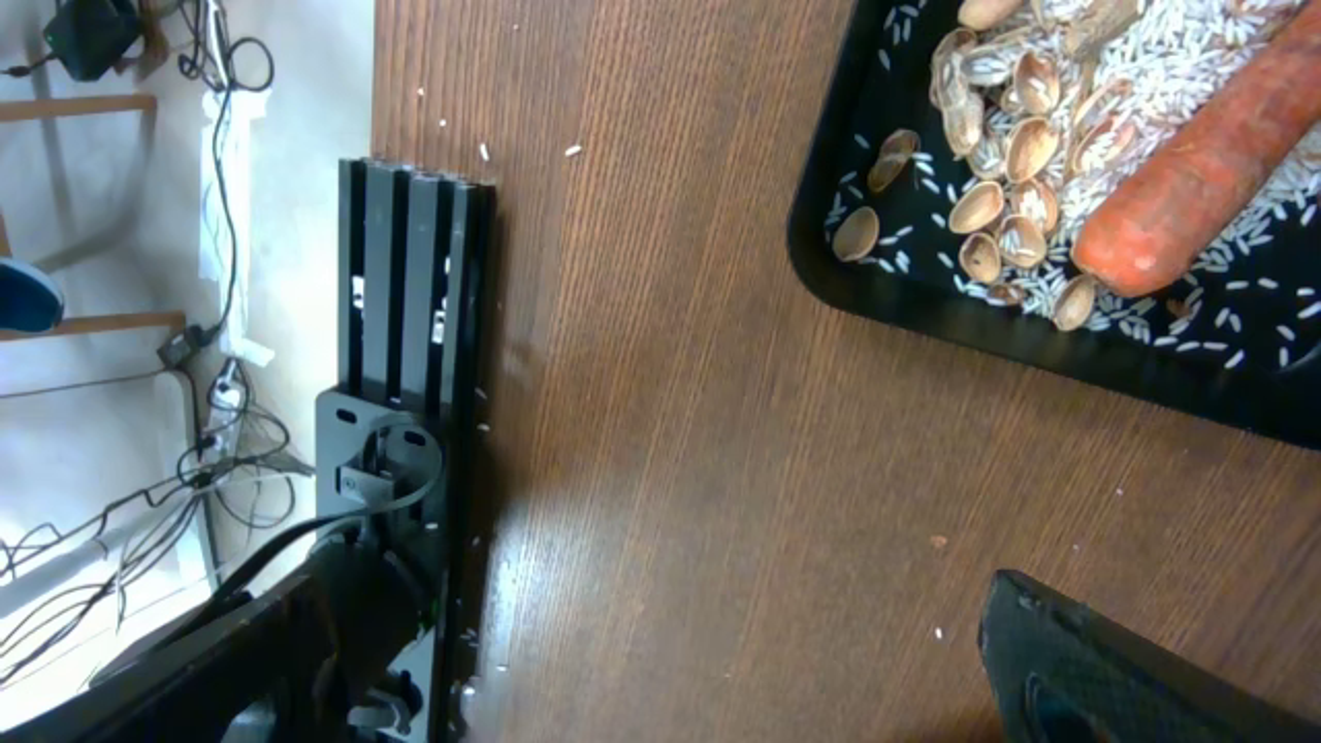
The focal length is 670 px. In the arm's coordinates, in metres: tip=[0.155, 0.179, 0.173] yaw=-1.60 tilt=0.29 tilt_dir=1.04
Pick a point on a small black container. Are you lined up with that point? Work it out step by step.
Small black container: at (1253, 395)
Going straight down, the gripper lands at: (779, 317)
Gap right in the picture ~ 0.158 m
Gap up in the picture ~ -0.013 m
Picture right, in the arm's axes = (cos(yaw), sin(yaw)) = (cos(-1.60), sin(-1.60)) = (-0.029, -1.000)
Picture up, in the arm's axes = (-sin(yaw), cos(yaw)) = (1.000, -0.029)
Move = gap right * picture right + gap up * picture up = 0.158 * (-0.029, -1.000) + (-0.013) * (1.000, -0.029) = (-0.018, -0.158) m
Target = tip + move = (0.155, 0.179) + (-0.018, -0.158) = (0.137, 0.021) m
Length of the move = sqrt((-0.018)**2 + (-0.158)**2) = 0.159 m
Lined up (within 0.02 m)? 0.159 >= 0.02, so no
